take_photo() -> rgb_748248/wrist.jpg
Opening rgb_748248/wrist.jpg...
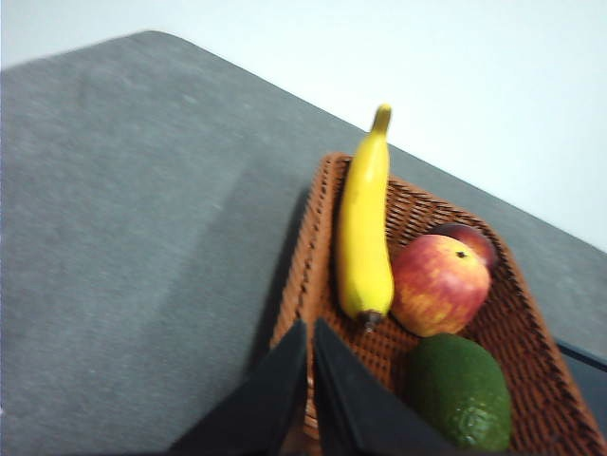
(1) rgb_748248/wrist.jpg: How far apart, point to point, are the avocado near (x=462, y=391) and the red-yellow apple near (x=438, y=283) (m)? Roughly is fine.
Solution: 0.08
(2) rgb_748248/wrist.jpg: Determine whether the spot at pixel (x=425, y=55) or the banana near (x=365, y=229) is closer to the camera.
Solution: banana near (x=365, y=229)
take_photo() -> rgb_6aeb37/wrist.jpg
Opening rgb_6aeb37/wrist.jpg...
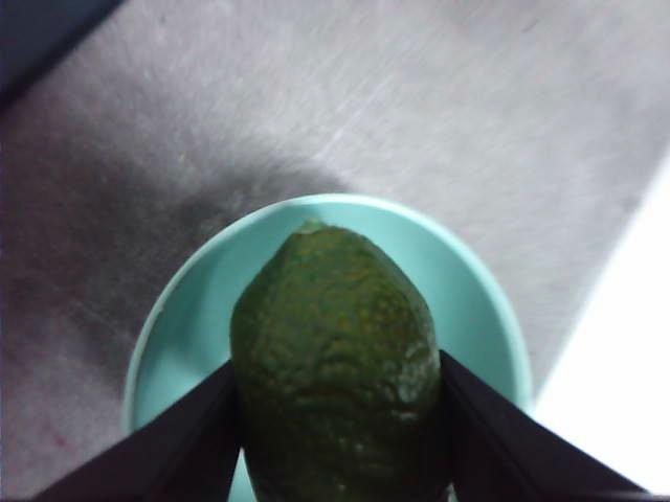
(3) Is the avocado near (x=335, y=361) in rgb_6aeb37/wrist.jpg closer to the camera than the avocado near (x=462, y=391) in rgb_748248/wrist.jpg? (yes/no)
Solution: Yes.
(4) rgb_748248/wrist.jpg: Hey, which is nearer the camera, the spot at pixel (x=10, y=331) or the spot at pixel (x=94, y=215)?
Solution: spot at pixel (x=10, y=331)
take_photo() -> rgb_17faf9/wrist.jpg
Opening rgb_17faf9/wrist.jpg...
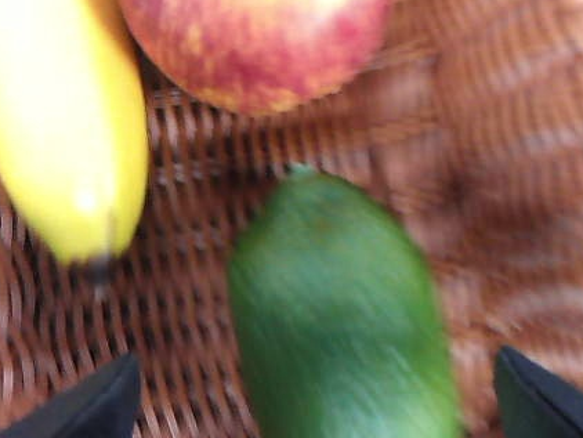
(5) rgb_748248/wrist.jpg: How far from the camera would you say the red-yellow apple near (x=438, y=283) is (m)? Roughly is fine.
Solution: 0.30
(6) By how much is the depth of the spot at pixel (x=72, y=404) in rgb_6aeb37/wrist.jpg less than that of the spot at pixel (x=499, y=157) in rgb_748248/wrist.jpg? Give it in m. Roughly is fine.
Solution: 0.60
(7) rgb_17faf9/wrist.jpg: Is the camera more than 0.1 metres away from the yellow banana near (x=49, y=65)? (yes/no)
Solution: Yes.
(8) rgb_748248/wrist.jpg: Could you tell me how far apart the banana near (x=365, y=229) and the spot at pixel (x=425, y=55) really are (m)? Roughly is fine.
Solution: 0.48
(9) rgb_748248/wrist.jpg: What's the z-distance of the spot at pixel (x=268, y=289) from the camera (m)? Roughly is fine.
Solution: 0.31
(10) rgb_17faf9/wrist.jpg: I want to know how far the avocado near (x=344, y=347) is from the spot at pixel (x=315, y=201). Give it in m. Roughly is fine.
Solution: 0.04
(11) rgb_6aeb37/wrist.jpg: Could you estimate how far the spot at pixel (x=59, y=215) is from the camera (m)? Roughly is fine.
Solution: 0.17
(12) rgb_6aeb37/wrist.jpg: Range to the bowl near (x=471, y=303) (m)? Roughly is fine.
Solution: 0.17
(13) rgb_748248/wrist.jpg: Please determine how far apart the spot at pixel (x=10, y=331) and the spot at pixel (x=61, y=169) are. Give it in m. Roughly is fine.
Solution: 0.15
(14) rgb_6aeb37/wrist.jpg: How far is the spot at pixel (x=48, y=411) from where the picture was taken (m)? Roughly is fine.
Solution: 0.17
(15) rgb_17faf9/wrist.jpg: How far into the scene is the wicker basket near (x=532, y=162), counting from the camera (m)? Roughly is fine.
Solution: 0.16
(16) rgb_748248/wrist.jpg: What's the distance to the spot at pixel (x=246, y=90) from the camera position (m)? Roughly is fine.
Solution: 0.63
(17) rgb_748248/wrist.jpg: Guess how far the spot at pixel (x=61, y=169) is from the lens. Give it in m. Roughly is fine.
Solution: 0.32
